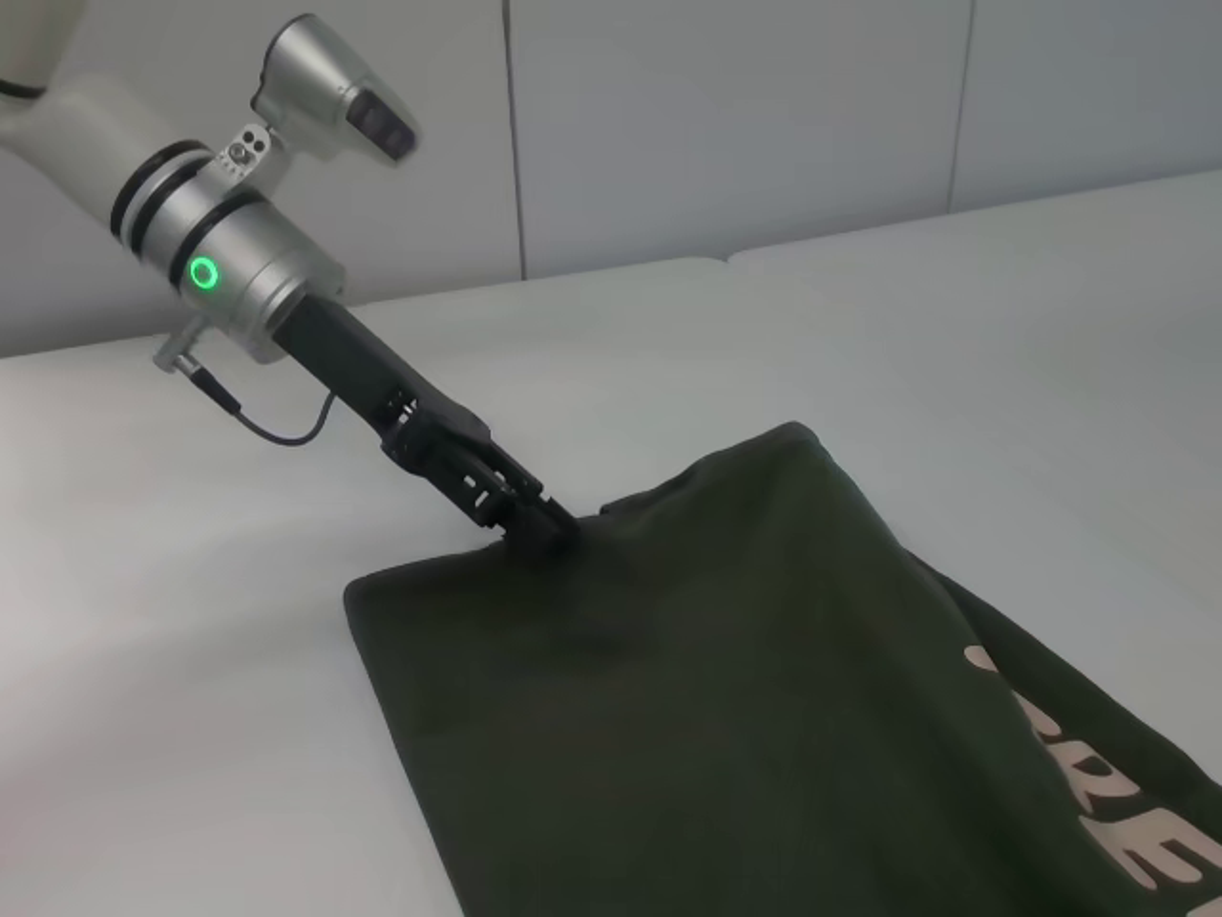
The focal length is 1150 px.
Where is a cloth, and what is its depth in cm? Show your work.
Position in the image: (736, 711)
Endpoints: (369, 670), (1072, 670)
Span in pixels = 1072 − 369 = 703 px
True span ≈ 29.3 cm
Distance = focal length × true span / span in pixels = 1150 × 29.3 / 703 = 47.9 cm
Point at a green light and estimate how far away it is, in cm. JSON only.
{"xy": [205, 276], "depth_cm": 48.2}
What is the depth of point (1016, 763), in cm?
43.8
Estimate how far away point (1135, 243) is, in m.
0.94
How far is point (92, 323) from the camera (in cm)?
83.4
